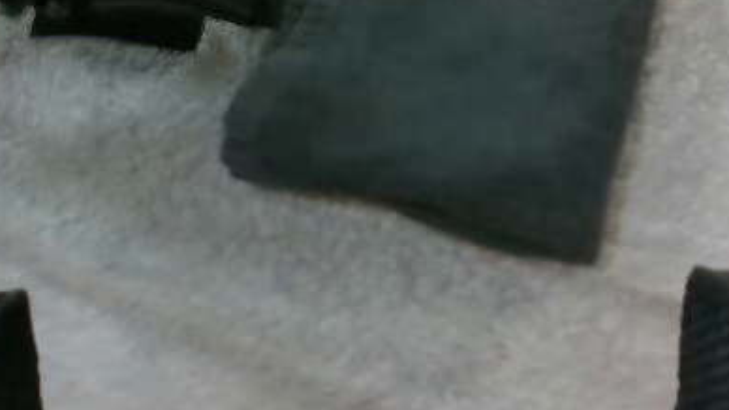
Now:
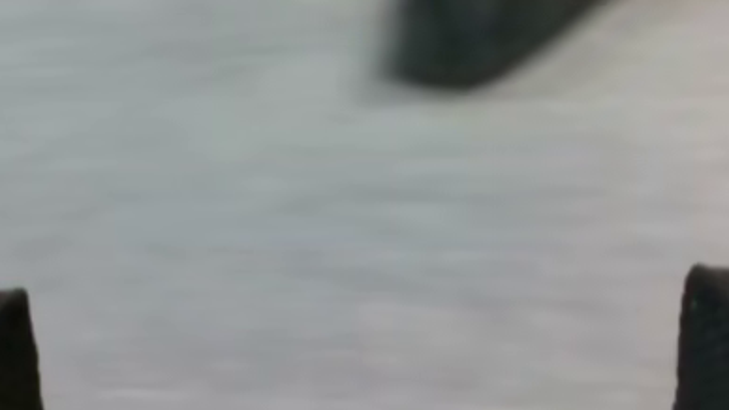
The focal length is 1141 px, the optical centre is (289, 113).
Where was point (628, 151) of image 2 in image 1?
out of view
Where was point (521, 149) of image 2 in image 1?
out of view
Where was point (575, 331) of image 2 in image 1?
out of view
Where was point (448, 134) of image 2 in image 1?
out of view
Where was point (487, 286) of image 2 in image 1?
out of view
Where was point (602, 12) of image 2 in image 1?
out of view
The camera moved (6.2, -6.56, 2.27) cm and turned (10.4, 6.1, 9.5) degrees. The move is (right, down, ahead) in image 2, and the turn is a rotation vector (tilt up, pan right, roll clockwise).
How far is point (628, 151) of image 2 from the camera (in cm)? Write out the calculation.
In image 1: out of view, so can't triangulate
Depth by eye ≈ 44.0 cm
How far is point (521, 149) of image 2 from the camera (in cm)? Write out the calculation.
In image 1: out of view, so can't triangulate
Depth by eye ≈ 45.4 cm
